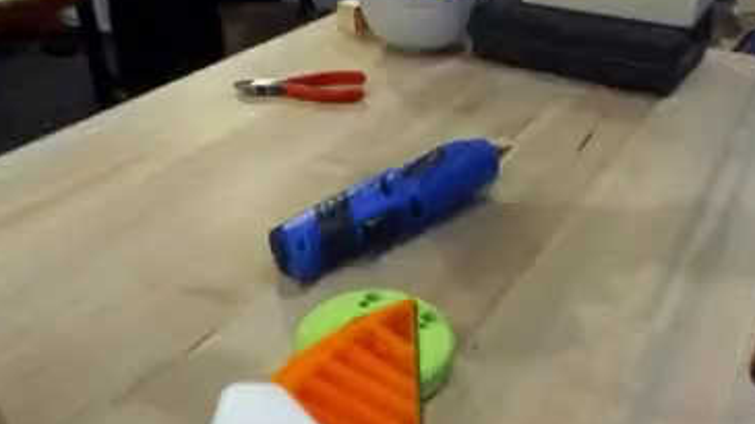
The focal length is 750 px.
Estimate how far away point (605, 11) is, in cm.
81.8
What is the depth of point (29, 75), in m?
3.336
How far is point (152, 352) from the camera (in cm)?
43.8
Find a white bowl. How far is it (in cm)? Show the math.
Location: (416, 23)
Opposite edges: (363, 7), (472, 7)
Size in the image = 472 - 363 = 109 px
Real size ≈ 12.2 cm
Depth = focal length · real size / size in the image = 750 · 12.2 / 109 = 83.9 cm
